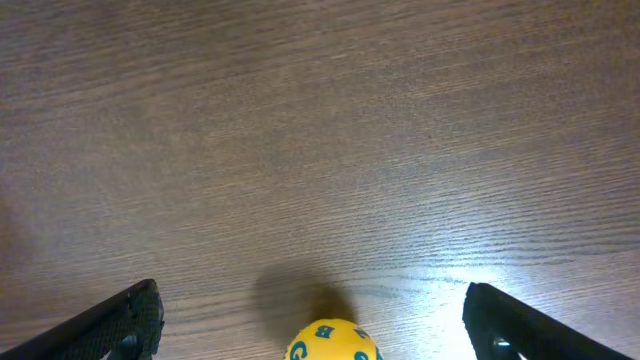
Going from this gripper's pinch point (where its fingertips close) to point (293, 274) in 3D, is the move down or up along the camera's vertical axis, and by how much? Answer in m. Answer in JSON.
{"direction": "down", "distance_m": 0.033}

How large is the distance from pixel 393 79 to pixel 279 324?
189 millimetres

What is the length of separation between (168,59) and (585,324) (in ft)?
1.145

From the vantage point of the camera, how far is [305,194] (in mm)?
220

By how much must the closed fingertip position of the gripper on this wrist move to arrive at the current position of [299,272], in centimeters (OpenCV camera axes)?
(-1.2, 3.2, 13.5)

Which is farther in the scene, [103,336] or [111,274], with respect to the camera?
[111,274]

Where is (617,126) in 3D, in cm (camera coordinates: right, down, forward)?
(19.9, -3.5, 21.3)

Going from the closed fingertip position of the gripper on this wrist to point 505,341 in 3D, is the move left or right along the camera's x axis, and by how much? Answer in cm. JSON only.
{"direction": "right", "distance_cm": 4.6}

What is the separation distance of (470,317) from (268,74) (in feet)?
0.563

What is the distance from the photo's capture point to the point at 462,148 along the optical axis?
0.215m

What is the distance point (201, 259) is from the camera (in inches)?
8.96

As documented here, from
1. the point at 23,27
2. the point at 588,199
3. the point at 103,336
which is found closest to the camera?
the point at 103,336

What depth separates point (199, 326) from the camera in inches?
9.35

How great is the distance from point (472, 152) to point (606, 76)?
9.6 centimetres

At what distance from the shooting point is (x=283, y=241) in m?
0.226

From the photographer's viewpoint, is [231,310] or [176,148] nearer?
[176,148]

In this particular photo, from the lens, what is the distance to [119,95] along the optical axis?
0.677ft

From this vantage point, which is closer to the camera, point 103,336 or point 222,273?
point 103,336

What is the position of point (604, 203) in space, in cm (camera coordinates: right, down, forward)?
(19.9, 1.7, 22.3)

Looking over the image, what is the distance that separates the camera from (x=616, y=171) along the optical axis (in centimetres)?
21.9

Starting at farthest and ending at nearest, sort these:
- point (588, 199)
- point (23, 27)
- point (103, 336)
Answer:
point (588, 199), point (23, 27), point (103, 336)

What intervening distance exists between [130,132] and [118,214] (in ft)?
0.189

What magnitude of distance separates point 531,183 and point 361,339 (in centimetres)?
15.4

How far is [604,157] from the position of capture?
0.712 feet

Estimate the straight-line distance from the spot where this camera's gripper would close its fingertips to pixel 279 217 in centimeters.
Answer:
13.1

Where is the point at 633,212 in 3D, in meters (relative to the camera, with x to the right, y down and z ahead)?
(0.221, 0.023, 0.224)

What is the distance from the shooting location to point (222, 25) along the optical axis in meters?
0.199
